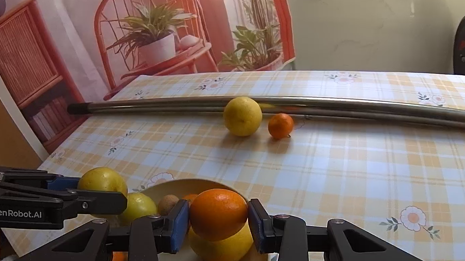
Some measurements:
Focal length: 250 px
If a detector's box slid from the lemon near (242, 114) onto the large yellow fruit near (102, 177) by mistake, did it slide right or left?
left

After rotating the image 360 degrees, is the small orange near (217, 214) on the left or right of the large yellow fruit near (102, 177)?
right

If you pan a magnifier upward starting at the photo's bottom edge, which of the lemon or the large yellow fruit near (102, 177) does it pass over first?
the large yellow fruit

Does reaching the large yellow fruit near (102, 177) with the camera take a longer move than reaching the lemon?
no

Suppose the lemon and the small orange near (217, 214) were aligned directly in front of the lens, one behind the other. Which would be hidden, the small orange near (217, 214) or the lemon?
the lemon

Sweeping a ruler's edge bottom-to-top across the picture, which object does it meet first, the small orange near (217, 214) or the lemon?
the small orange

